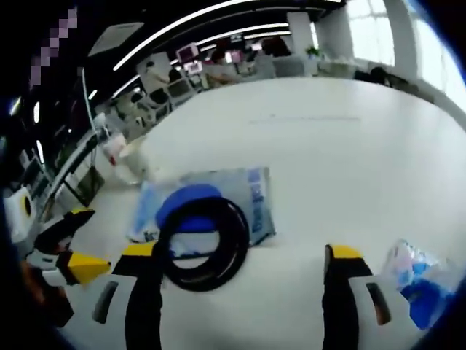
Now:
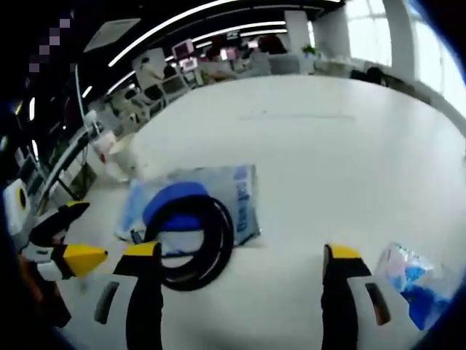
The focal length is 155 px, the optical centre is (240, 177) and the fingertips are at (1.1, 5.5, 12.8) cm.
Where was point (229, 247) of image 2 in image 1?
[245, 247]
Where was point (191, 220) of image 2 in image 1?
[205, 222]
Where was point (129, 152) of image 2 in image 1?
[140, 154]
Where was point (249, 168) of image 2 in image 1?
[262, 170]
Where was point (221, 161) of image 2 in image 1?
[232, 164]
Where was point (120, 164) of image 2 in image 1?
[131, 167]
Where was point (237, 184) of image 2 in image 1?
[251, 186]
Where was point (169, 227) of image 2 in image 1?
[183, 229]
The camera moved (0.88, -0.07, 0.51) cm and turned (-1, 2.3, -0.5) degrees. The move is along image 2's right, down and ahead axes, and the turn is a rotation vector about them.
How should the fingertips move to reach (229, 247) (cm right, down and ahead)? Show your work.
Same point in image 1: (245, 247)
Lens distortion: small
With the camera's turn undone = (245, 247) rotated by (1, -2.3, 0.5) degrees = (238, 244)
Parallax in x = 238 - 229 = 9 px, too small to triangulate
Depth by eye: about 13.6 cm
Right of the camera: about -1.0 cm
Down from the camera: about 6.6 cm
From the fingertips = (right, down, depth) - fingertips = (-1.0, 6.6, 13.6) - (1.1, 5.5, 12.8) = (-2.1, 1.1, 0.8) cm
Would the fingertips close on that exact spot? maybe
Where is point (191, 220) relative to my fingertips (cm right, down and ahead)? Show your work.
Same point in image 1: (205, 222)
Lens distortion: small
With the camera's turn undone = (205, 222) rotated by (1, -2.3, 0.5) degrees = (198, 219)
Parallax in x = 198 - 191 = 7 px, too small to triangulate
Depth by eye: about 16.6 cm
Right of the camera: about -5.6 cm
Down from the camera: about 4.9 cm
From the fingertips = (right, down, depth) - fingertips = (-5.6, 4.9, 16.6) - (1.1, 5.5, 12.8) = (-6.7, -0.6, 3.8) cm
Would the fingertips close on that exact spot? no
